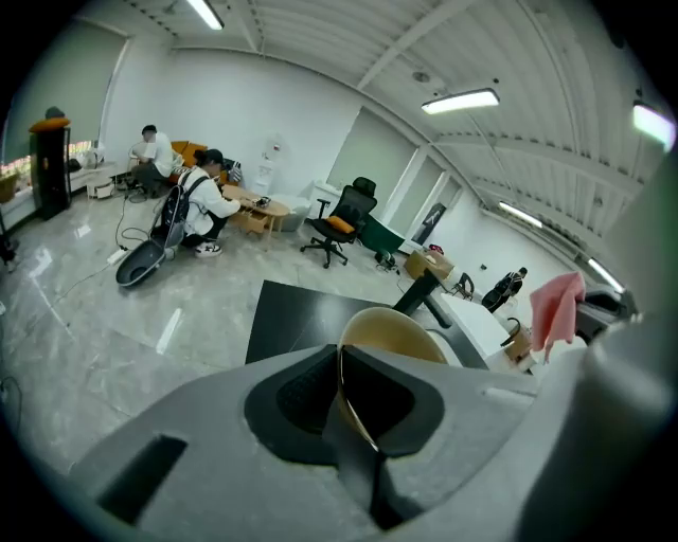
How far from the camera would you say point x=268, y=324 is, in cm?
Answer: That's 27.7 cm.
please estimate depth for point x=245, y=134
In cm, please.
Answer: Its depth is about 205.4 cm.
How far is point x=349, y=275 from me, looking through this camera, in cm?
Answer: About 209.3 cm.
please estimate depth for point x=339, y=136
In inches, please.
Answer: Roughly 98.3 in from the viewpoint.
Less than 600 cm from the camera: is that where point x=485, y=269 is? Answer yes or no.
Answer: Yes
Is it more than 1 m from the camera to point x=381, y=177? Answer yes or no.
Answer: Yes
